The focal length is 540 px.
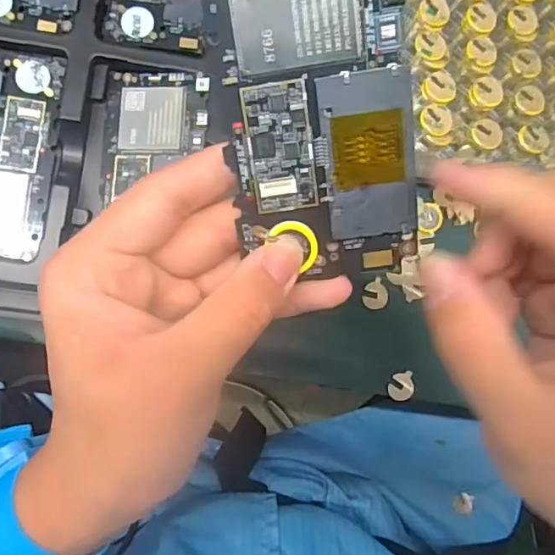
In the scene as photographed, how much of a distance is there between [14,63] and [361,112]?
0.251 meters

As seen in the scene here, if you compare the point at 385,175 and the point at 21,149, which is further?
the point at 21,149

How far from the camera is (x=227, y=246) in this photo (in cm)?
20.9

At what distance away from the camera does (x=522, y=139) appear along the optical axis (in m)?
0.349

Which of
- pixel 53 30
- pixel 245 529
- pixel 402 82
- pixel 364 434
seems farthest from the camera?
pixel 364 434

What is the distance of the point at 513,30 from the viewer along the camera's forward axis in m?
0.361

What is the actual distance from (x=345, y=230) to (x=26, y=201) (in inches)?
8.64

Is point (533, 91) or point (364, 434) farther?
point (364, 434)

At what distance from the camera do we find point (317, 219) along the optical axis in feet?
0.677

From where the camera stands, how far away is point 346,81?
18.7 centimetres

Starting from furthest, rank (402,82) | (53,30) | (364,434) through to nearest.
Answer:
(364,434) > (53,30) > (402,82)

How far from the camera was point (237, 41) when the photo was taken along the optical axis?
186 mm

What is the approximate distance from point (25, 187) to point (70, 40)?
9.6cm

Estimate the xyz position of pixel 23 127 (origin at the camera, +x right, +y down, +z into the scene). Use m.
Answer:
(-0.156, -0.092, 0.334)

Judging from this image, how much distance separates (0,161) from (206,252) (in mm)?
194

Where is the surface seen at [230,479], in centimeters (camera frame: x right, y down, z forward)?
(-3.7, 15.8, 42.1)

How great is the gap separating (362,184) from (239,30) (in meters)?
0.067

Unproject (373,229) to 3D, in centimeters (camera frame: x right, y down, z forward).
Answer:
(3.6, -1.8, 20.5)

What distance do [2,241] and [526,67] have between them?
1.135 feet

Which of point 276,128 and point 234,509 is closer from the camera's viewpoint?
point 276,128

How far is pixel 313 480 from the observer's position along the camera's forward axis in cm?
43.6

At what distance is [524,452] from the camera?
0.605 ft

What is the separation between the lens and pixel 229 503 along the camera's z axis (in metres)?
0.335
